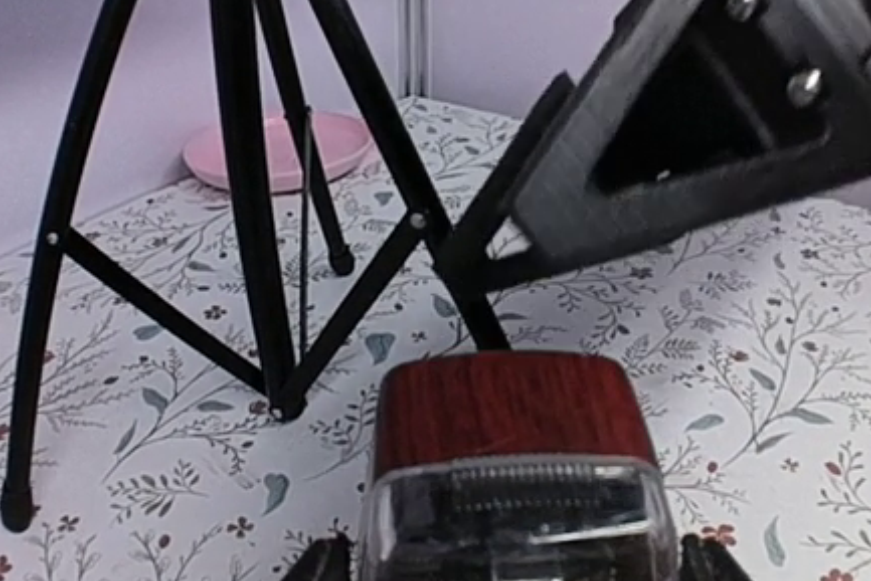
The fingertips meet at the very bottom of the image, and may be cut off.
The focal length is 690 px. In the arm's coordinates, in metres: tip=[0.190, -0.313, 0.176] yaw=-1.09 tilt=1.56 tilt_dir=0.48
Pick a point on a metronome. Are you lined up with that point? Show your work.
Metronome: at (517, 451)
Going straight down, the gripper lands at: (515, 574)
Gap right in the image ≈ -0.002 m
Gap up in the image ≈ -0.001 m
Image right, in the arm's axes = (cos(yaw), sin(yaw)) = (cos(-1.09), sin(-1.09)) = (0.462, -0.887)
Image up, in the arm's axes = (-sin(yaw), cos(yaw)) = (0.887, 0.462)
Move = gap right × image right + gap up × image up = -0.002 × (0.462, -0.887) + (-0.001) × (0.887, 0.462) = (-0.002, 0.001) m
New position = tip + move = (0.190, -0.313) + (-0.002, 0.001) = (0.188, -0.312) m
Distance to move = √((-0.002)² + 0.001²) = 0.002 m
Lined up (within 0.02 m)? 0.002 < 0.02, so yes
